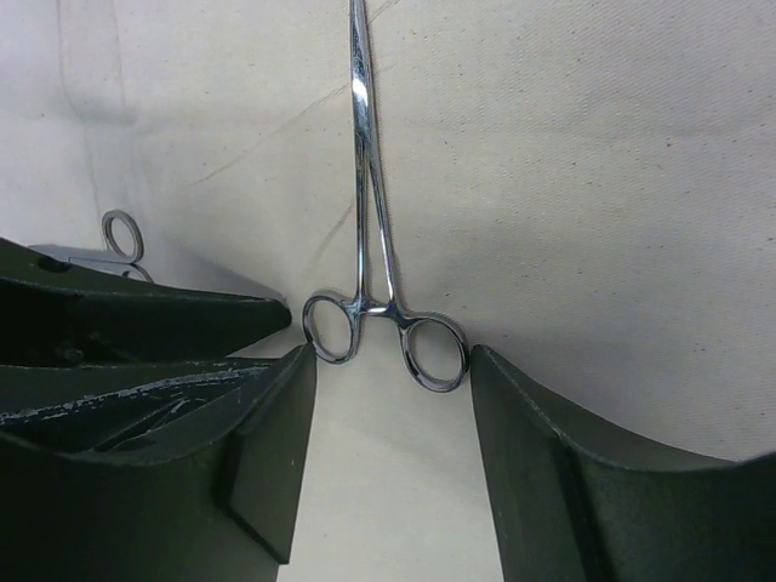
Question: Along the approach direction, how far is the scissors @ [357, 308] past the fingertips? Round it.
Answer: 2 centimeters

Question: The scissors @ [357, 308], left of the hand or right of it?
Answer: left

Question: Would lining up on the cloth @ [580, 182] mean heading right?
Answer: yes

